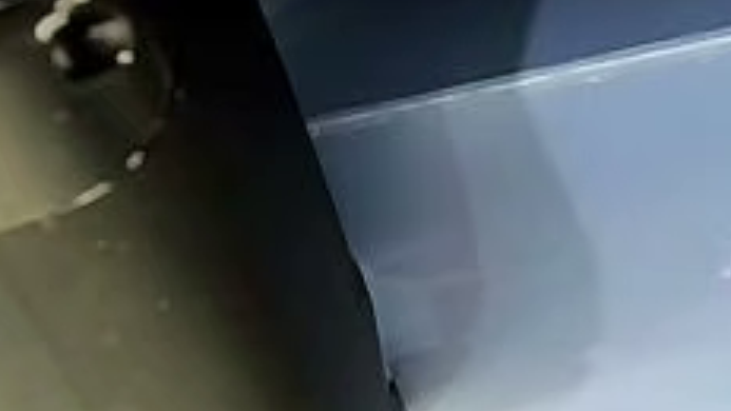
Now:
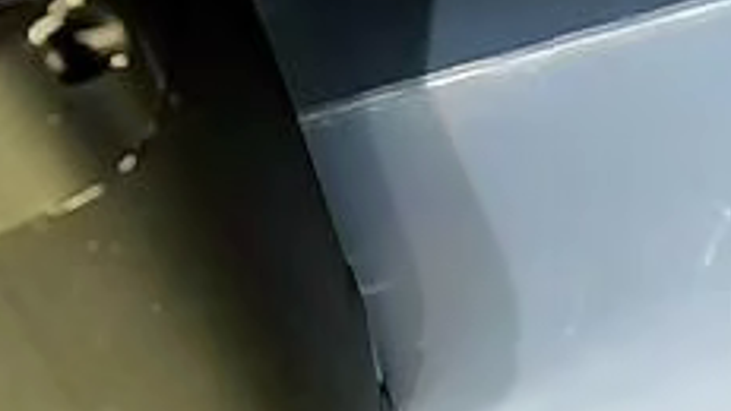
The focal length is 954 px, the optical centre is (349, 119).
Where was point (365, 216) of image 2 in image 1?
moved
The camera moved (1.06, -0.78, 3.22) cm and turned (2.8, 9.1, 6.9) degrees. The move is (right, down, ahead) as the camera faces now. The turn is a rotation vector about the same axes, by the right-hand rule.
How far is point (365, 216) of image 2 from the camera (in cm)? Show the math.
In image 1: it moved, so can't triangulate
Depth by eye ≈ 10.3 cm
